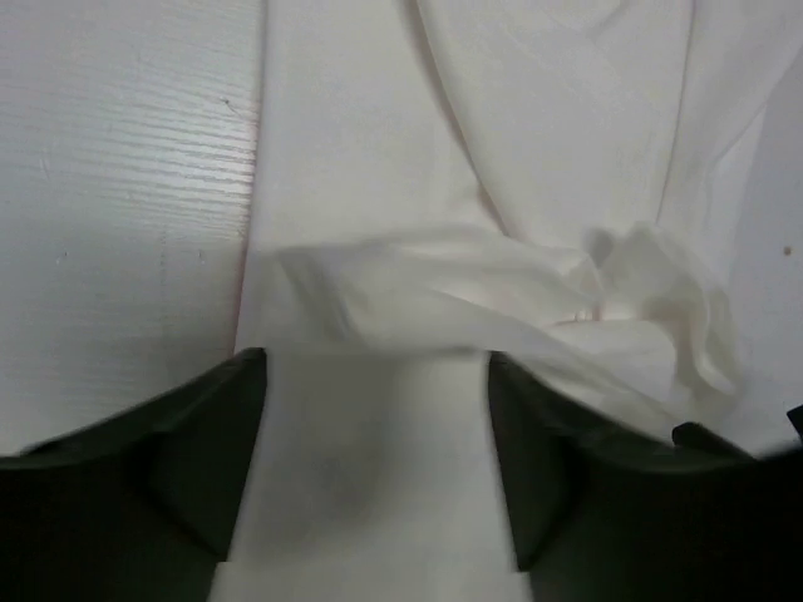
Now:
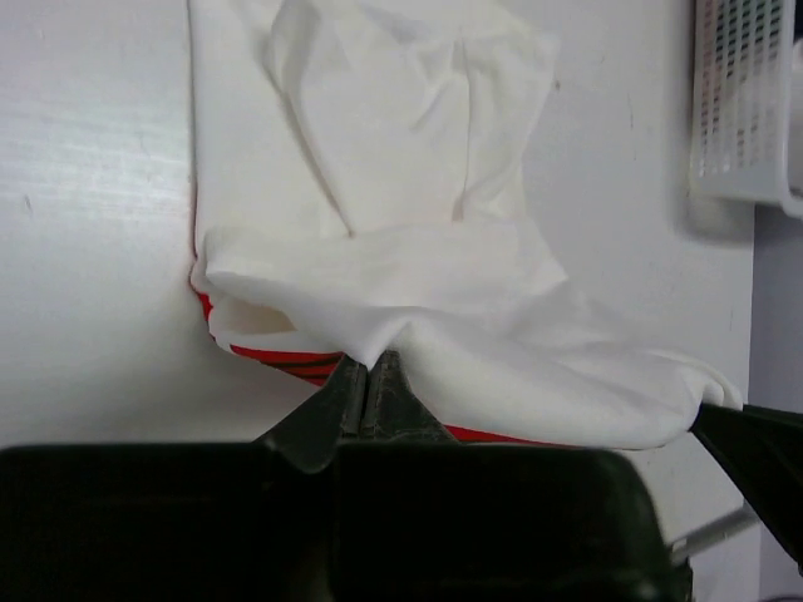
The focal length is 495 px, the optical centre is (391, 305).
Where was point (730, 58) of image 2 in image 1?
out of view
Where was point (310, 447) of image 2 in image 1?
on the gripper
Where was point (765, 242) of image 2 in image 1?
out of view
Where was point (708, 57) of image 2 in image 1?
out of view
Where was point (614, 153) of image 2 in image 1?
out of view
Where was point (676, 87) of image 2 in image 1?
out of view
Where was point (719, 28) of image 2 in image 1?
out of view
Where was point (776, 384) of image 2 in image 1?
out of view
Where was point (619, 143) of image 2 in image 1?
out of view
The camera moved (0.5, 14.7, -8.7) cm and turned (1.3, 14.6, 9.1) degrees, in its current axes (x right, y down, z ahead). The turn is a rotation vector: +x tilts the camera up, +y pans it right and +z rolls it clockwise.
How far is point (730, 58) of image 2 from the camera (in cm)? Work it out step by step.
Same point in image 1: out of view, so can't triangulate
Estimated depth ≈ 49.1 cm
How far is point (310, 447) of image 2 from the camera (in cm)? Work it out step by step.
Same point in image 1: it moves with the camera, so can't triangulate
Estimated depth ≈ 7.7 cm
